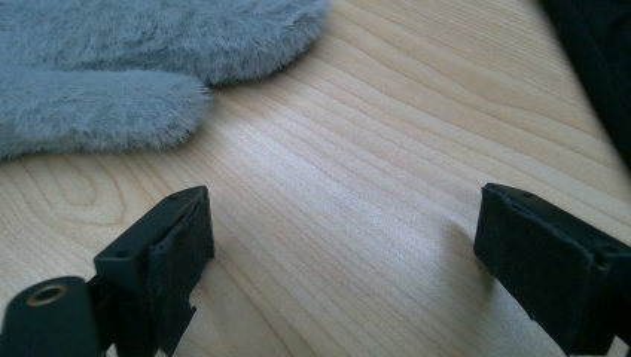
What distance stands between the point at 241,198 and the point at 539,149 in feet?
0.362

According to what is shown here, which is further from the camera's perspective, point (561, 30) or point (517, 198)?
point (561, 30)

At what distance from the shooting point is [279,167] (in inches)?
4.55

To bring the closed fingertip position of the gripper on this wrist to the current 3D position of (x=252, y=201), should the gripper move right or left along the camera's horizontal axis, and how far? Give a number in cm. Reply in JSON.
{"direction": "left", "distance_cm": 3.0}

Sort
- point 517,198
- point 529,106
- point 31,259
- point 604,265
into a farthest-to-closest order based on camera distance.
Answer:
point 529,106 → point 31,259 → point 517,198 → point 604,265

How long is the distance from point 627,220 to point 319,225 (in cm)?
10.2

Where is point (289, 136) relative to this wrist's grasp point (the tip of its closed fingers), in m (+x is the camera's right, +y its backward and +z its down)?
(-0.018, -0.010, -0.025)

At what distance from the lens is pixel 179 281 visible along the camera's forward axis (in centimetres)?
6.8

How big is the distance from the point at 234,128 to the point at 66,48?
6.9 cm

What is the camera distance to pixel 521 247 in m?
0.072

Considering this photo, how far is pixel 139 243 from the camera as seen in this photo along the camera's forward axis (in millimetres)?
61

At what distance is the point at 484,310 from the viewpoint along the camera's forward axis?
0.306 feet

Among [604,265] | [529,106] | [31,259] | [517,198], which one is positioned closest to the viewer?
[604,265]

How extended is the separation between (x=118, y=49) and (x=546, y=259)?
147 mm

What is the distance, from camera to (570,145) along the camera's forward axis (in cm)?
12.1

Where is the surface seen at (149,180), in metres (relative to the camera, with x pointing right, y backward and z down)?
(-0.058, -0.113, 0.000)

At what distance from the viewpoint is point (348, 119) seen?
126 millimetres

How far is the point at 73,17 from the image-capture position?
4.83 inches

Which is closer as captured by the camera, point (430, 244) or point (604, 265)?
point (604, 265)

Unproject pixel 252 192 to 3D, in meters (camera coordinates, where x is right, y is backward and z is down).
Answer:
(-0.021, -0.111, 0.005)

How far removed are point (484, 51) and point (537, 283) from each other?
0.376 feet

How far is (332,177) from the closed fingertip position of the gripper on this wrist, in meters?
0.009

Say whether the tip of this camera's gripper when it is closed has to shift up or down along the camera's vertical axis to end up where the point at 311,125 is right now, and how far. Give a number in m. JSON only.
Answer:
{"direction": "up", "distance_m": 0.029}

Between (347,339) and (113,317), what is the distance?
0.193ft

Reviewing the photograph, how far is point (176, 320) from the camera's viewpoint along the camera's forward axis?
6.7 centimetres

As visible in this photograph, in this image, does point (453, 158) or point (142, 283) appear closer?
point (142, 283)

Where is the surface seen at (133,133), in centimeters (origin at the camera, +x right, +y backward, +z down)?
(-6.0, -10.7, -1.5)
